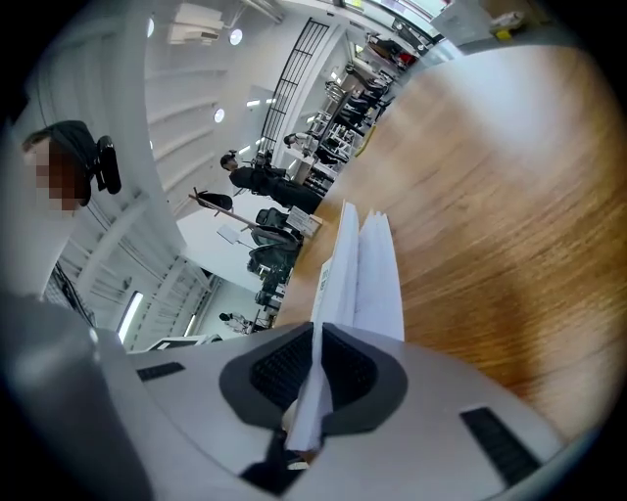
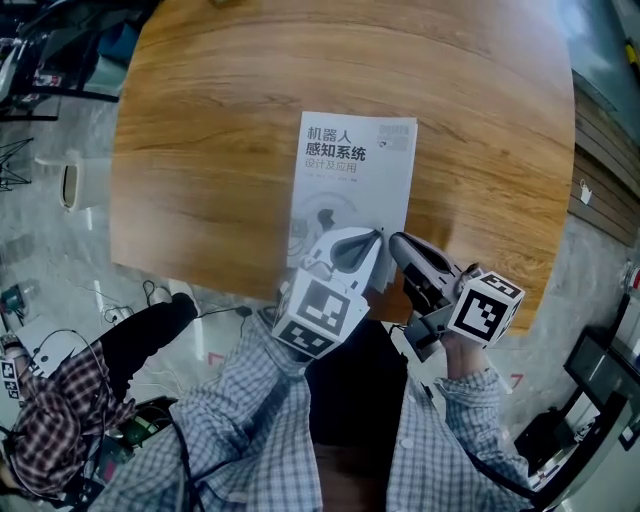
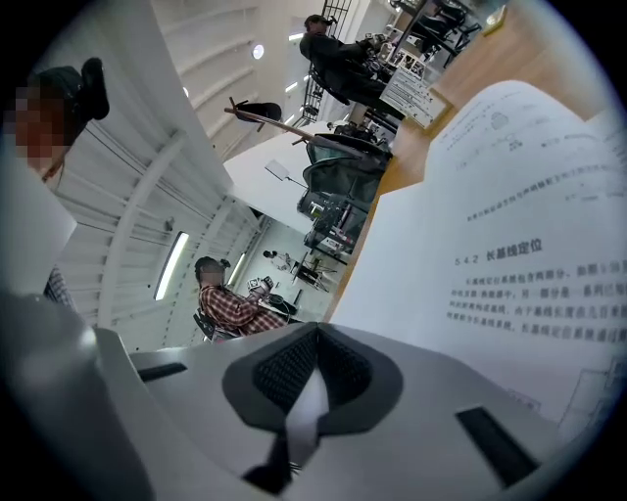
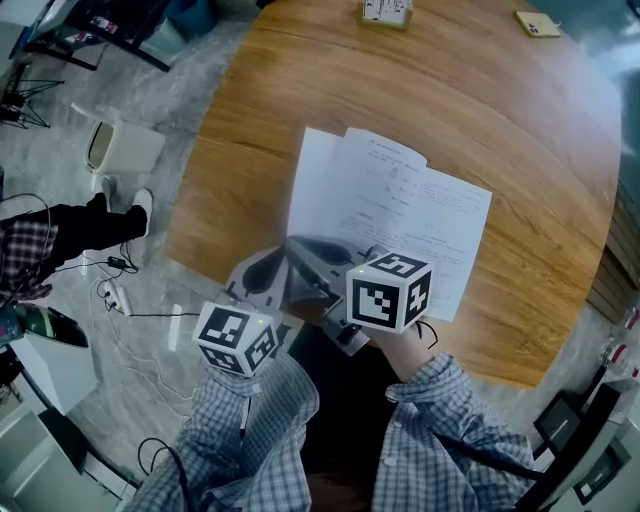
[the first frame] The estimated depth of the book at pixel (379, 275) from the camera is 15.5 centimeters.
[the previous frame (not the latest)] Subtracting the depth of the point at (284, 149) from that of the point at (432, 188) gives -318.4 centimeters.
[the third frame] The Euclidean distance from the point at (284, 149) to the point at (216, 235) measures 275.5 centimeters.
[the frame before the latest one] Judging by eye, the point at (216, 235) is 295.6 centimeters from the camera.
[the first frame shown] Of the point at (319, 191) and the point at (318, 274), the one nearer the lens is the point at (318, 274).
